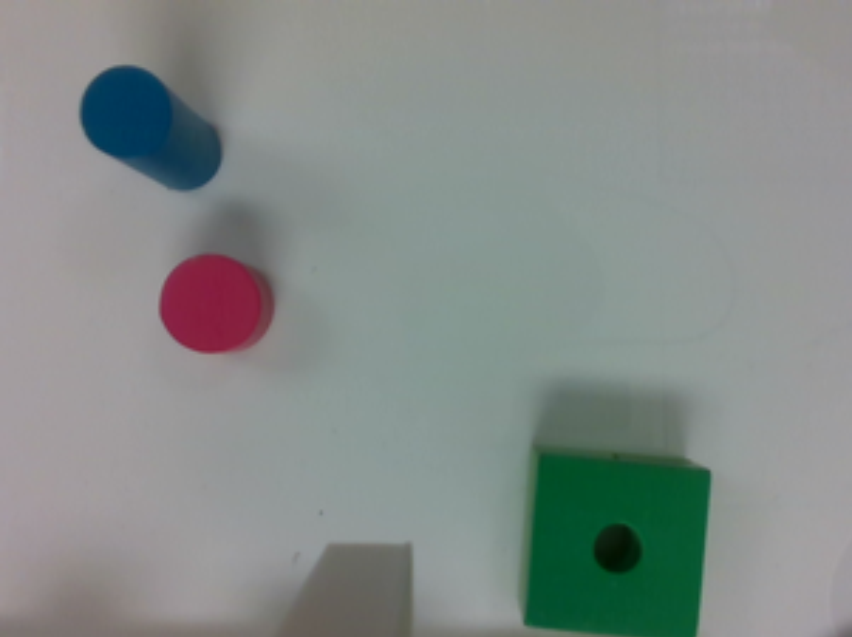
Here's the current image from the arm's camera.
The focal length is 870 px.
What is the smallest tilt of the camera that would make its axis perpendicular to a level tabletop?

2 deg

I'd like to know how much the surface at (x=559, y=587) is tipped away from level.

1 deg

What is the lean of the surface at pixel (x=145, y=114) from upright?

87 deg

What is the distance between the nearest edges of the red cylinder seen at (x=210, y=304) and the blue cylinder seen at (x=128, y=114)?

3 cm

